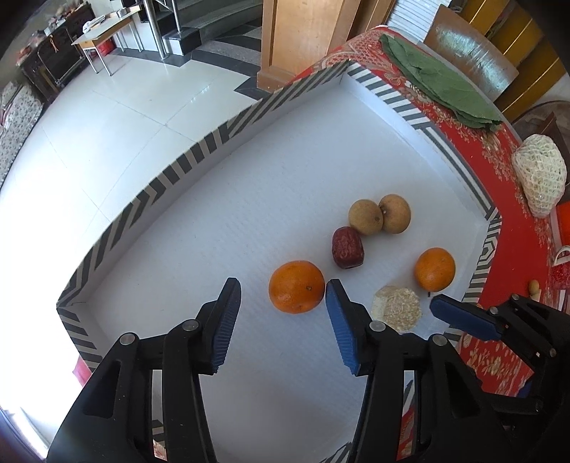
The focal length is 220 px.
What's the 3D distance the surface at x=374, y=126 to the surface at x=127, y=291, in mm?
254
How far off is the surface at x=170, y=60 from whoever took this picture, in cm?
115.9
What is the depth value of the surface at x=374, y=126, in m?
0.179
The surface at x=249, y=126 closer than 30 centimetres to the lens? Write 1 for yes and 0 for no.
1
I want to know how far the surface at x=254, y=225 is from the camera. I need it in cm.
14.8
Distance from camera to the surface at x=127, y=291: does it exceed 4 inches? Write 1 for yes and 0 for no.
1
